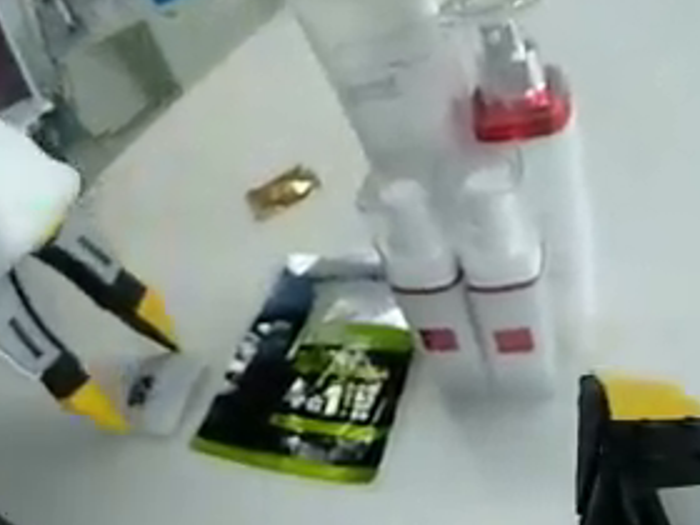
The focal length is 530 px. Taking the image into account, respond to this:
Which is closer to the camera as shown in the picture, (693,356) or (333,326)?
(693,356)

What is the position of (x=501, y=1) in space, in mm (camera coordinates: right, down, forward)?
(54, -86, 160)

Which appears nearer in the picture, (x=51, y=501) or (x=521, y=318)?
(x=521, y=318)

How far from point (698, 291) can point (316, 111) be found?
1.533ft

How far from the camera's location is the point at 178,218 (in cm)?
51.1

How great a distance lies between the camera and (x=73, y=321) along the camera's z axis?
0.44 m

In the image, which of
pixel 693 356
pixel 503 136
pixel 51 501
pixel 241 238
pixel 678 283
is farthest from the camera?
pixel 241 238

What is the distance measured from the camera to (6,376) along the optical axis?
0.40 m

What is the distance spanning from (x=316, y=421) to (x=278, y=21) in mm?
1028

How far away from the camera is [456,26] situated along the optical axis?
0.17m

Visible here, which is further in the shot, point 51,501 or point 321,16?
point 51,501

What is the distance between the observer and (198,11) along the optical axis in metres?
2.56

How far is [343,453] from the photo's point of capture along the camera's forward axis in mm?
249

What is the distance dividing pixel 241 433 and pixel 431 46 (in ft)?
0.72

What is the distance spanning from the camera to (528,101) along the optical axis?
173 mm

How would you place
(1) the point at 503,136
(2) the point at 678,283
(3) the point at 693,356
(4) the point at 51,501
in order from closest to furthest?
(1) the point at 503,136 → (3) the point at 693,356 → (2) the point at 678,283 → (4) the point at 51,501

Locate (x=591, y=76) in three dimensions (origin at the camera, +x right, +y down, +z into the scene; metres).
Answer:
(0.218, -0.152, 0.413)

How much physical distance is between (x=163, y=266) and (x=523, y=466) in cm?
35.1

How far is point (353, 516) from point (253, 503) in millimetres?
53

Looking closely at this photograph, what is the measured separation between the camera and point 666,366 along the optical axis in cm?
21.2

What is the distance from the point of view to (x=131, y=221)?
556mm

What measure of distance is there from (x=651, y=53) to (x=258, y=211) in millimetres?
388

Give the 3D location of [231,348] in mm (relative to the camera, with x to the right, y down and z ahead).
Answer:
(-76, 58, 340)
